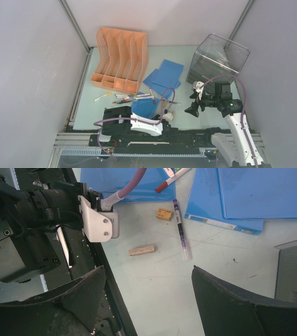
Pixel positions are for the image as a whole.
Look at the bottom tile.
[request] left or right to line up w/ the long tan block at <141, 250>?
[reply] left
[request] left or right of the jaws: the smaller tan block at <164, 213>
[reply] right
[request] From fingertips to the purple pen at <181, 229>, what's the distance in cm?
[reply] 20.6
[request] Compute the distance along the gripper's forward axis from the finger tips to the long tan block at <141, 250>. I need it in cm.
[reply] 12.2
